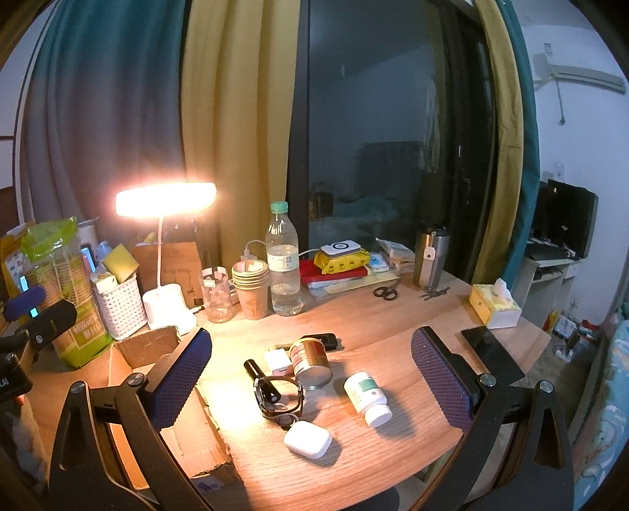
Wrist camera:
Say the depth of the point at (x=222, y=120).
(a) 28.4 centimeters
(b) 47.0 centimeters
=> (b) 47.0 centimeters
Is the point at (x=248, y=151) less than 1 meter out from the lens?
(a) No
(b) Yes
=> (b) Yes
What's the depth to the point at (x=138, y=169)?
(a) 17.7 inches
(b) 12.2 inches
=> (a) 17.7 inches
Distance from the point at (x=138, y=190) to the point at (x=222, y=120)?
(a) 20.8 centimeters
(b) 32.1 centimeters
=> (b) 32.1 centimeters
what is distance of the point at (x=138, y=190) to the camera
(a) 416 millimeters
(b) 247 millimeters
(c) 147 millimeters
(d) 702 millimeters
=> (b) 247 millimeters
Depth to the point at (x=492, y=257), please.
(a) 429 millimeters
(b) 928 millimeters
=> (b) 928 millimeters
